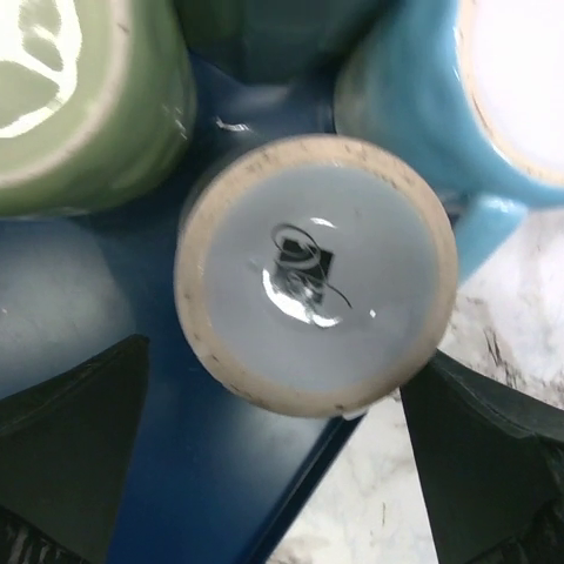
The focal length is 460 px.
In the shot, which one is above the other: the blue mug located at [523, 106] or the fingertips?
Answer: The blue mug located at [523, 106].
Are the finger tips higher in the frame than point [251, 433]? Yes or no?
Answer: Yes.
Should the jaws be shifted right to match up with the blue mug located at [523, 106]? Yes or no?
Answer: Yes.
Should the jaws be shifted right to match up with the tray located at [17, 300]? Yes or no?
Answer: No.
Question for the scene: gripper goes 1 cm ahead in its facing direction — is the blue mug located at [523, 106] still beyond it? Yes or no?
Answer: Yes.
